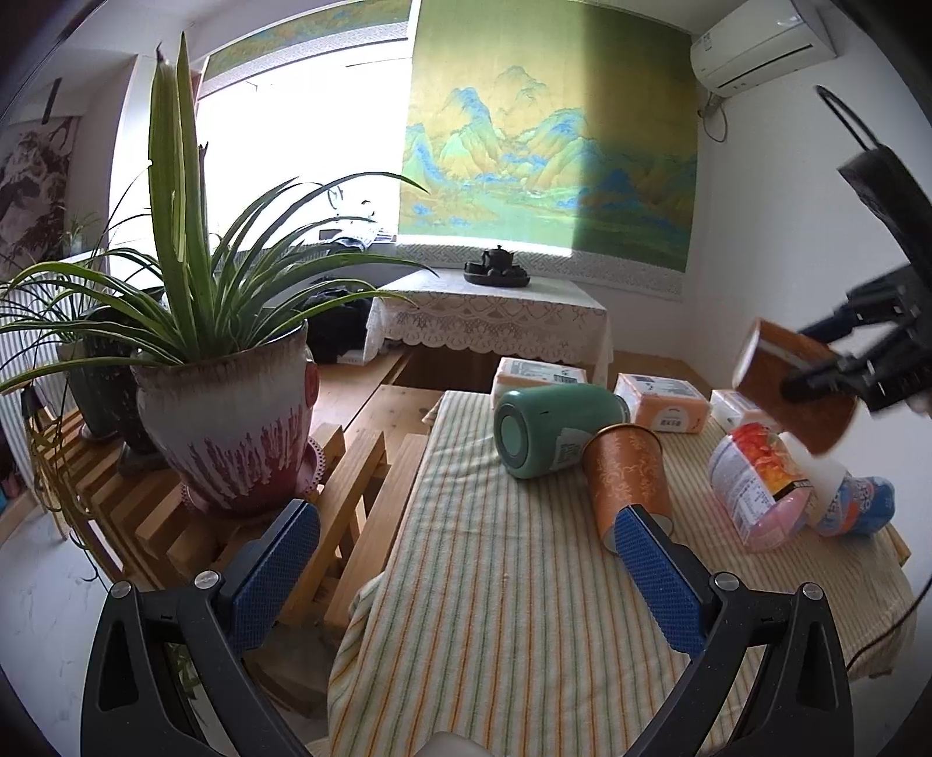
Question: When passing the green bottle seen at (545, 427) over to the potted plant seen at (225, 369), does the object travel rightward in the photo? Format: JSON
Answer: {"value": "no"}

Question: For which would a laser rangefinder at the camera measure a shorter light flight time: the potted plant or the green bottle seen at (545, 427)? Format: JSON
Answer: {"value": "the potted plant"}

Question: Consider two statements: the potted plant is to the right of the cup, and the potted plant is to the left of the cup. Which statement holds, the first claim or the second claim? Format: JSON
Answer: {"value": "the second claim"}

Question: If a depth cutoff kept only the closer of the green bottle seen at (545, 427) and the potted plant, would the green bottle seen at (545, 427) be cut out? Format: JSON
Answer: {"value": "yes"}

